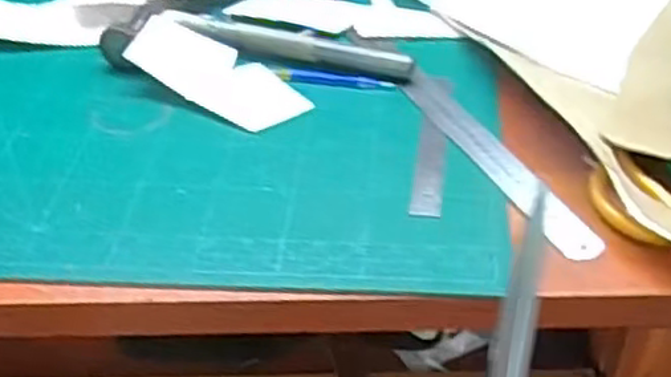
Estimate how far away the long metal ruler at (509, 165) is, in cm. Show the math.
Opposite edges: (413, 81), (595, 259)
Actual span ~ 17.9 cm
Apparent span = sqrt((595 - 413)**2 + (259 - 81)**2) = 255 px
Focal length ~ 820 px
Distance = focal length * actual span / apparent span = 820 * 17.9 / 255 = 57.6 cm
